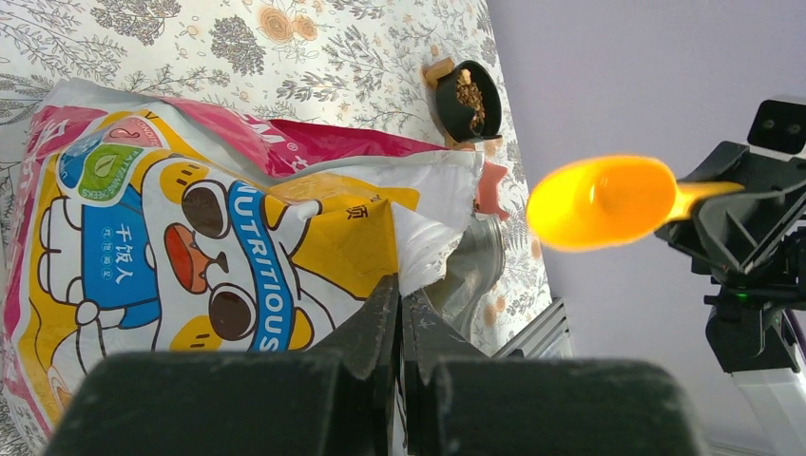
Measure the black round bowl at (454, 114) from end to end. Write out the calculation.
Real size ≈ 12.5 cm
Endpoints: (461, 63), (474, 141)
Apparent size = √((474 − 461)² + (141 − 63)²) = 79 px
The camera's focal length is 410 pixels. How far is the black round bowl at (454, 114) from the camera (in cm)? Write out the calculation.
Distance from the camera = focal length × real size / apparent size = 410 × 12.5 / 79 = 64.9 cm
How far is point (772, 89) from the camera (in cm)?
60.0
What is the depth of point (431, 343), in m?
0.084
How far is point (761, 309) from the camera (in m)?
0.376
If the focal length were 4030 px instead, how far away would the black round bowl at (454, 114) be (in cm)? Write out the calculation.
Distance from the camera = focal length × real size / apparent size = 4030 × 12.5 / 79 = 637.7 cm
